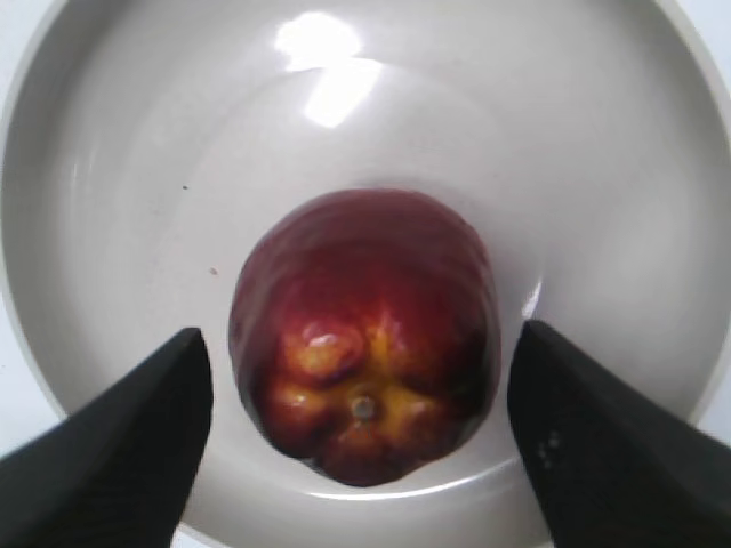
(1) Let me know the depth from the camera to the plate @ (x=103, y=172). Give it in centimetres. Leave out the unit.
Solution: 17.2
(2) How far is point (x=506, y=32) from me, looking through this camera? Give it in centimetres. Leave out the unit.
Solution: 14.9
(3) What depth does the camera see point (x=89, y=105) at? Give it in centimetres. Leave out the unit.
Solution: 16.2
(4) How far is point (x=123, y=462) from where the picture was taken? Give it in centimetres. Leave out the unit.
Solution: 7.8
